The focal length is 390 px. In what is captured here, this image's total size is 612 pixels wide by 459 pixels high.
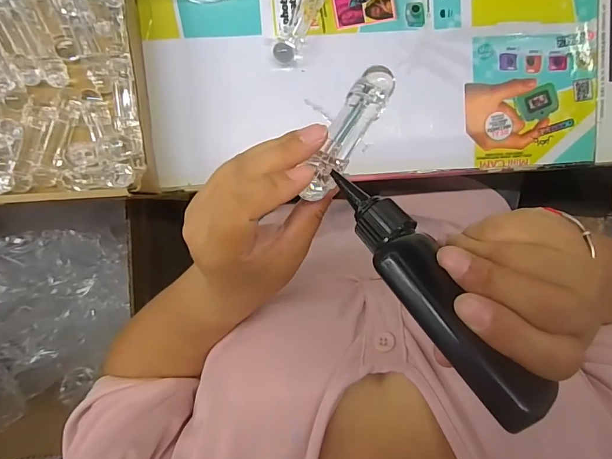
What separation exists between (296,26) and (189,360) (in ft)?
1.08

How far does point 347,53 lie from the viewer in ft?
1.31

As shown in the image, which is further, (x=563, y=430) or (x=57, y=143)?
(x=57, y=143)

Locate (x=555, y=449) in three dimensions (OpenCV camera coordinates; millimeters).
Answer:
(145, 128, 210)

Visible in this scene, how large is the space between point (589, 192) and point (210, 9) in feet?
1.95

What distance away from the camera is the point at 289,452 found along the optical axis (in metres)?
0.23

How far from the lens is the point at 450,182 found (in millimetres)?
519

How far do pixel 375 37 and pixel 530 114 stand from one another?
0.18 meters

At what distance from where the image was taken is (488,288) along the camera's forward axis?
154mm

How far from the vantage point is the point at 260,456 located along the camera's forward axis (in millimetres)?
232

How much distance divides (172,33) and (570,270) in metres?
0.41

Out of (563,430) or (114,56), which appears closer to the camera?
(563,430)

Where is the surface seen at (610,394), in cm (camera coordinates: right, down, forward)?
(20.3, 11.0, 23.7)

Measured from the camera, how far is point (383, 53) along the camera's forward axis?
395mm

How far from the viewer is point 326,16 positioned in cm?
39.7

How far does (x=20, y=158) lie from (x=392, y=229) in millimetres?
401

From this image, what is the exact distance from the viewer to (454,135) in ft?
1.31

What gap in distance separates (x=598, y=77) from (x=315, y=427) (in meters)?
0.43

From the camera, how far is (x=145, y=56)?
1.347 ft

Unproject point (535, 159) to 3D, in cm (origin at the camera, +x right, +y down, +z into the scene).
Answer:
(24.7, -7.5, 39.4)

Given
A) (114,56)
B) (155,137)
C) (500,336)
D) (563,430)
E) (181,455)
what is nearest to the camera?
(500,336)

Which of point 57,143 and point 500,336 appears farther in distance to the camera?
point 57,143

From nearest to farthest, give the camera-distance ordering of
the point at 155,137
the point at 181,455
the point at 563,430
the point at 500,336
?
1. the point at 500,336
2. the point at 563,430
3. the point at 181,455
4. the point at 155,137
